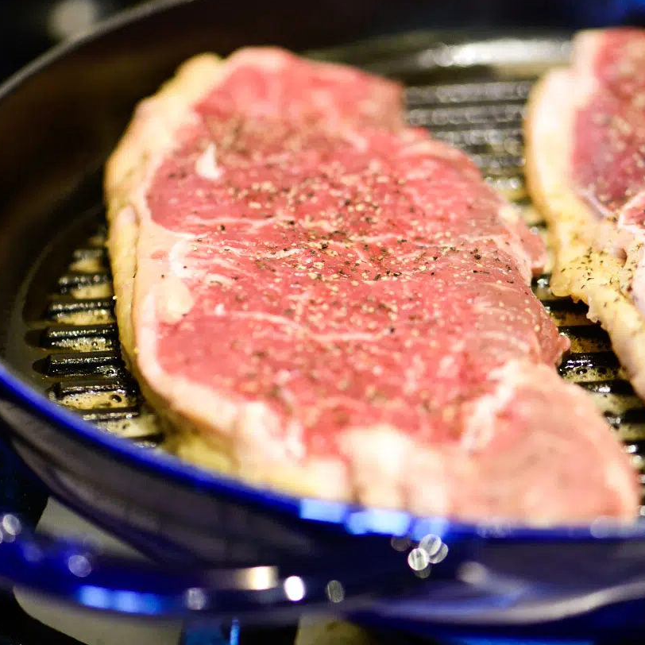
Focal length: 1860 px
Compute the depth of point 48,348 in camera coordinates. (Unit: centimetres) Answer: Somewhere near 61.2 cm.
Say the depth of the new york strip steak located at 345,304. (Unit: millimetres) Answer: Roughly 585 mm.
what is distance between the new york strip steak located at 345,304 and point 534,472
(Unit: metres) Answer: 0.094 m or so.
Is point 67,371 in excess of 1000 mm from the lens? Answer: No
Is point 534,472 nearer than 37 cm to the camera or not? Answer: No
